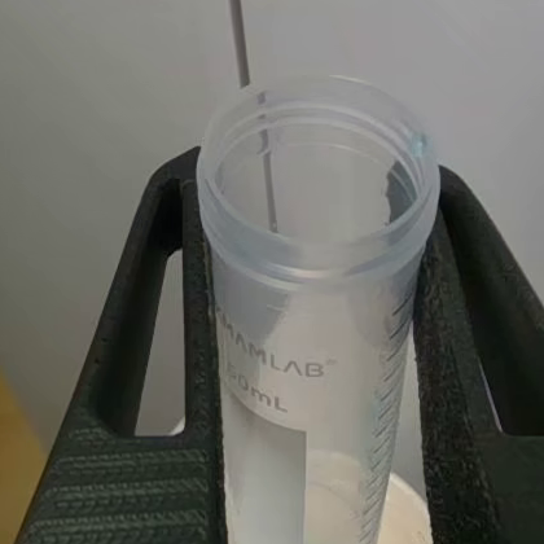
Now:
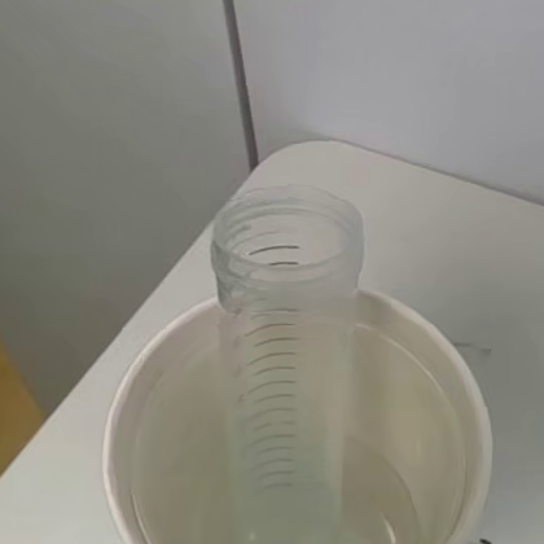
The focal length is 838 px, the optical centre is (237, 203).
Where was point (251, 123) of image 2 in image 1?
hidden
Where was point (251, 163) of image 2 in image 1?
hidden
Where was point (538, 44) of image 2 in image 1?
[513, 233]
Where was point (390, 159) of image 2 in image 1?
hidden
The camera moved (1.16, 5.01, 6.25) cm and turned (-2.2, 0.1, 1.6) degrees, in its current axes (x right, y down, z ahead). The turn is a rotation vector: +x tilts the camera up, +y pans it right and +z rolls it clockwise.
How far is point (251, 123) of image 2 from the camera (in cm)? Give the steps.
Same point in image 1: hidden, so can't triangulate
Estimated depth ≈ 41.6 cm
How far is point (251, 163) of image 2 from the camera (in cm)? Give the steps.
Same point in image 1: hidden, so can't triangulate
Estimated depth ≈ 43.3 cm
